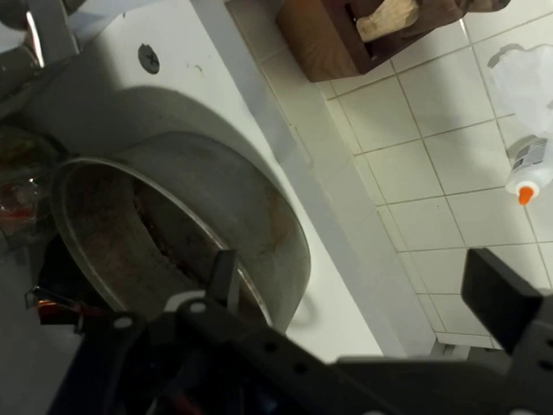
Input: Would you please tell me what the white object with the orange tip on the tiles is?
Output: It is a plastic bottle with an orange nozzle, lying on the tiled surface.
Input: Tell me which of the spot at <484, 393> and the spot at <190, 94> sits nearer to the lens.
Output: spot at <484, 393>
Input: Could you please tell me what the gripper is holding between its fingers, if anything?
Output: The gripper doesn't appear to be holding anything between its open fingers.
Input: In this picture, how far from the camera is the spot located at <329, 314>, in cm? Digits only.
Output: 26
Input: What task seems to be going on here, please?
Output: Possibly handling or washing dishes at a sink
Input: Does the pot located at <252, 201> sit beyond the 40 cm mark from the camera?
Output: Nope
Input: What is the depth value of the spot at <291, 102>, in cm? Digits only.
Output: 67
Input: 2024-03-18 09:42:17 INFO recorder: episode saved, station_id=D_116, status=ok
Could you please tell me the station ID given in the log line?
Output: The station ID in the log line is D_116.
